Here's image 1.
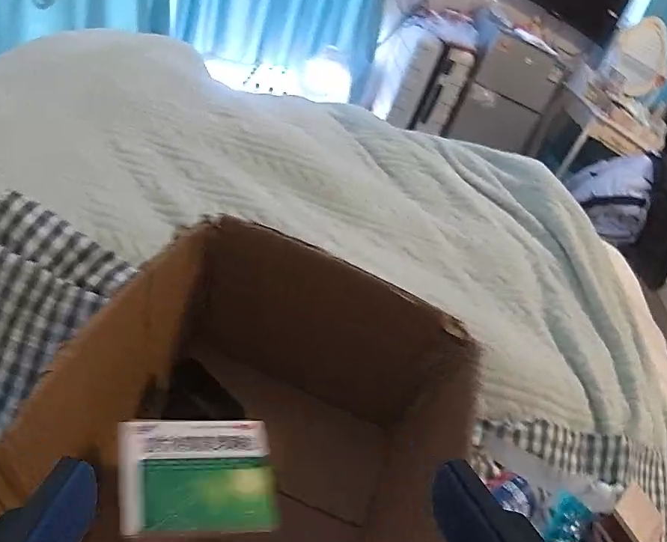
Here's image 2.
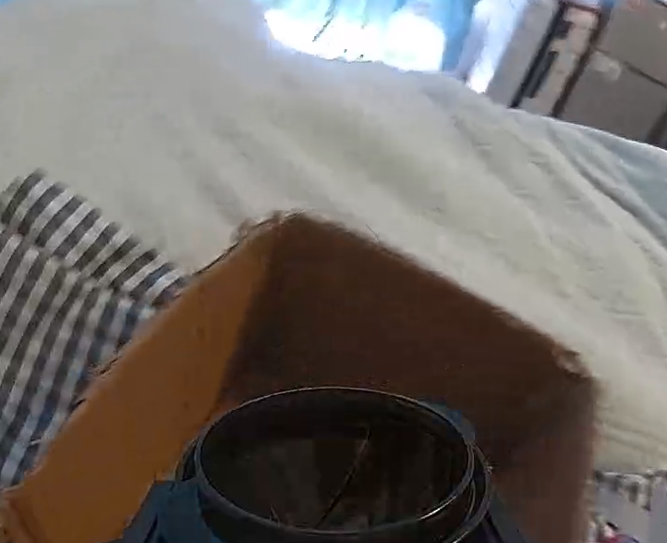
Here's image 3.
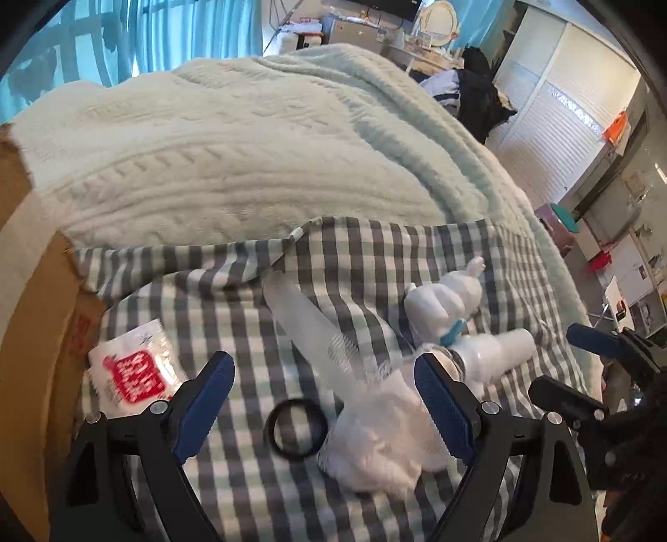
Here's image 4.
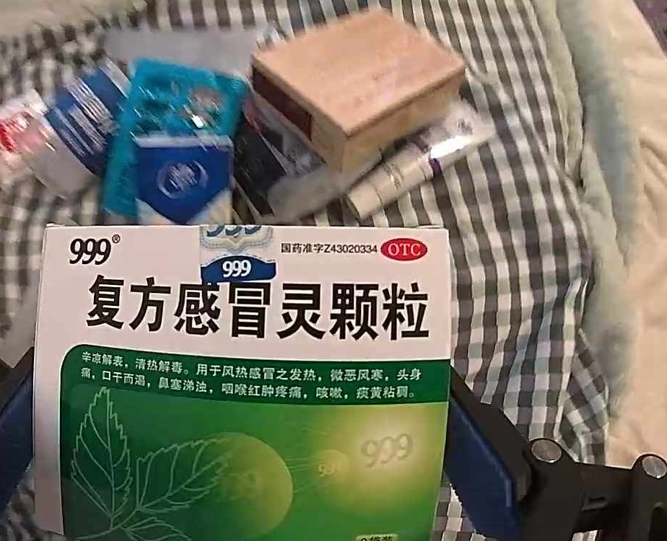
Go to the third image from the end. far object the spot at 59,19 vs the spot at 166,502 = the spot at 59,19
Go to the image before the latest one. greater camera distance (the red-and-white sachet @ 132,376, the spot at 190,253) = the spot at 190,253
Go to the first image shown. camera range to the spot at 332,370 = 382 mm
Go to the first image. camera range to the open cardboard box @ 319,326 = 361 mm
